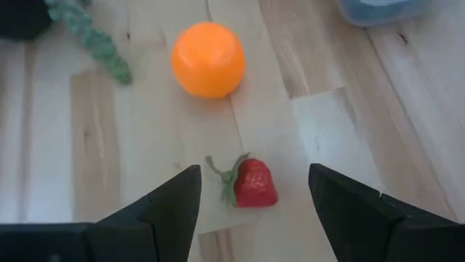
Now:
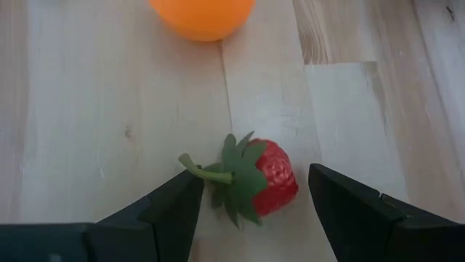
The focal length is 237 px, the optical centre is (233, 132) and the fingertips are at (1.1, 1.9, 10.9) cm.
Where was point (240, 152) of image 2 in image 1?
[238, 165]
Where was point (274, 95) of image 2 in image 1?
[270, 125]
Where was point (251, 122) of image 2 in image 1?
[257, 146]
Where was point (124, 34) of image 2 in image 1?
[167, 102]
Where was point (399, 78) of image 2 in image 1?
[365, 96]
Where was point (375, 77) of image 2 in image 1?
[345, 99]
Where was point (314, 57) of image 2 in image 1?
[296, 93]
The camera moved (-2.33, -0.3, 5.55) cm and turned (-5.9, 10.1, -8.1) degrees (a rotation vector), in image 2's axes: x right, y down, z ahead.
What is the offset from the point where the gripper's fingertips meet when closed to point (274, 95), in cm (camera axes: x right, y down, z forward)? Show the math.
Match in image 1: (270, 125)
Lens distortion: small
Without the rotation = (270, 125) rotated by (5.9, -10.1, 8.1) degrees = (230, 103)
Parallax in x = 230 - 274 = -44 px
Pixels from centre = 230 - 233 = -3 px
Depth = (focal length * move right - pixels from centre * move ahead) / parallax = (237 * (-2.33) - (-3) * 5.55) / (-44) = (-552.21 - (-16.65)) / (-44) = -535.56 / (-44) = 12.2 cm
Right of the camera = (x - centre x) * depth / focal length = (274 - 233) * 12.2 / 237 = 2.1 cm
Down from the camera = (y - centre y) * depth / focal length = (95 - 132) * 12.2 / 237 = -1.9 cm
Offset = (right, down, depth) - fingertips = (2.1, -1.9, 12.2) - (1.1, 1.9, 10.9) = (1.0, -3.8, 1.3) cm
Is that point where the fingertips would close? no
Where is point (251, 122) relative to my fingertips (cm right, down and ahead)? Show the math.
Match in image 1: (257, 146)
Lens distortion: small
Without the rotation = (257, 146) rotated by (5.9, -10.1, 8.1) degrees = (215, 122)
Parallax in x = 215 - 251 = -36 px
Pixels from centre = 215 - 233 = -18 px
Depth = (focal length * move right - pixels from centre * move ahead) / parallax = (237 * (-2.33) - (-18) * 5.55) / (-36) = (-552.21 - (-99.9)) / (-36) = -452.31 / (-36) = 12.6 cm
Right of the camera = (x - centre x) * depth / focal length = (251 - 233) * 12.6 / 237 = 1.0 cm
Down from the camera = (y - centre y) * depth / focal length = (122 - 132) * 12.6 / 237 = -0.5 cm
Offset = (right, down, depth) - fingertips = (1.0, -0.5, 12.6) - (1.1, 1.9, 10.9) = (-0.1, -2.4, 1.7) cm
Is that point where the fingertips would close? no
